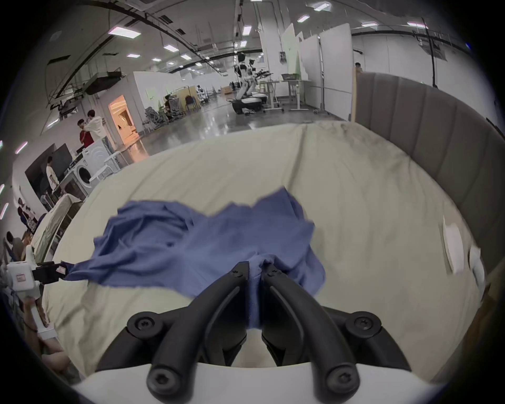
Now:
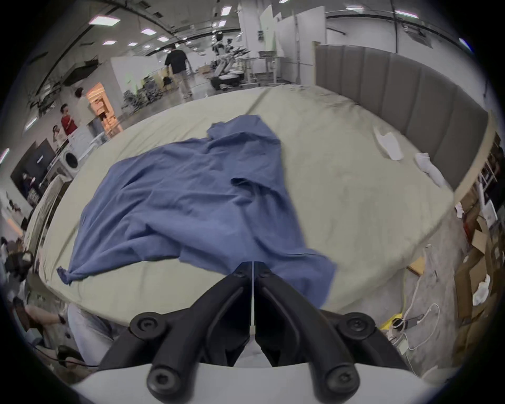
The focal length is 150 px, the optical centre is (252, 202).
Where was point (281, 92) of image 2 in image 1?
[324, 137]
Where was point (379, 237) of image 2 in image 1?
out of view
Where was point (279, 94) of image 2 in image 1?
[324, 143]
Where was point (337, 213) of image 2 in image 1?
out of view
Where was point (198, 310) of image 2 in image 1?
on the gripper
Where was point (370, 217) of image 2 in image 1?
out of view
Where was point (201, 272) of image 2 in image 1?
out of view
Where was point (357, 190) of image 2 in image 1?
out of view
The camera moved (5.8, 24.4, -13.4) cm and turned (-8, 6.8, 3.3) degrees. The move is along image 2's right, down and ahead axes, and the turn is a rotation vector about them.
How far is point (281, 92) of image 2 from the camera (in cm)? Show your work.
Match in image 1: (324, 137)
Lens distortion: too large to triangulate
Estimated depth ≈ 69.2 cm
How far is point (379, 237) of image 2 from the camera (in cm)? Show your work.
Match in image 1: out of view, so can't triangulate
Estimated depth ≈ 17.6 cm
